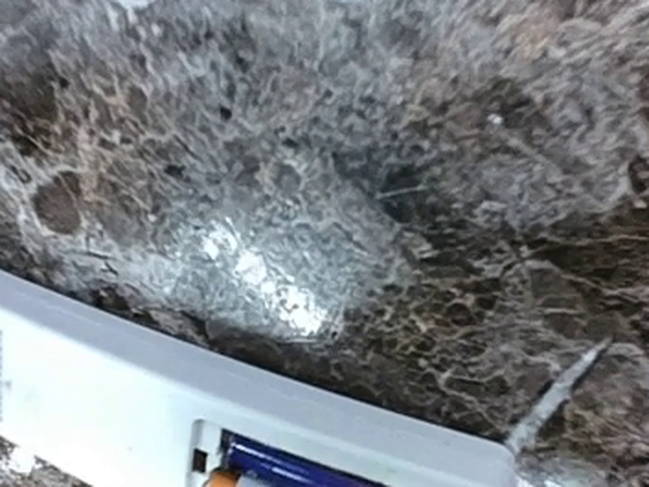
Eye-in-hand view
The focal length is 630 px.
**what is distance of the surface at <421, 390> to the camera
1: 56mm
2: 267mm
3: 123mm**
3

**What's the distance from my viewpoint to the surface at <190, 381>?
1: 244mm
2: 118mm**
2

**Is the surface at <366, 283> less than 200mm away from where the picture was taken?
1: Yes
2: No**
1

